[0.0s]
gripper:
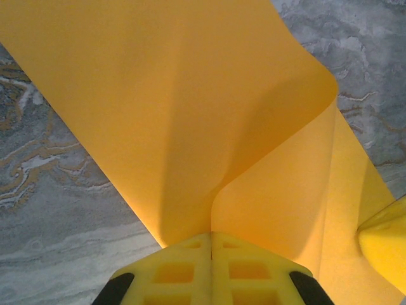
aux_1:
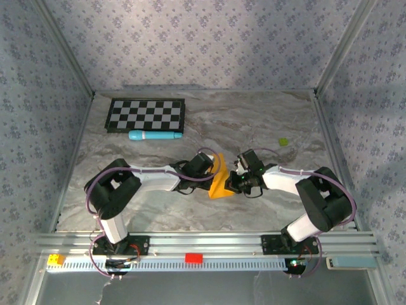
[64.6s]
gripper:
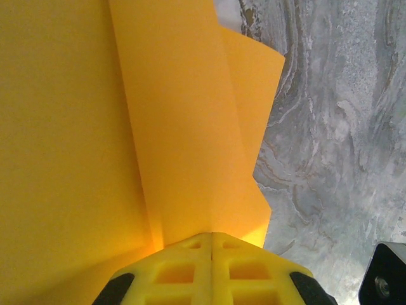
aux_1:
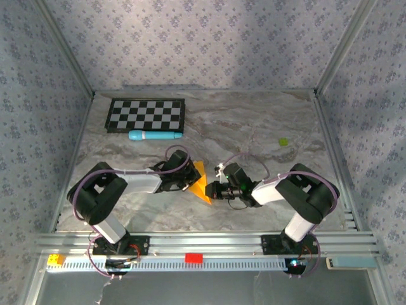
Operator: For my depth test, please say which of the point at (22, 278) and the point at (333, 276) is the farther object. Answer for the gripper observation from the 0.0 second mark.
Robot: The more distant is the point at (333, 276).
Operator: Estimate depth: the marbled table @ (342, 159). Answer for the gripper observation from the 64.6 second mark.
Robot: Depth: 0.195 meters.
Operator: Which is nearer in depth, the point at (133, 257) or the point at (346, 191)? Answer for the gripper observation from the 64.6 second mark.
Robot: The point at (133, 257) is closer.
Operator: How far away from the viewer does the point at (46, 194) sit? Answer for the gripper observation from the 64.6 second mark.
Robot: The camera is 0.063 meters from the point at (46, 194).
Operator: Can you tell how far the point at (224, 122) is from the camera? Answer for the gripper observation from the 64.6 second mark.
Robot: 0.088 meters.
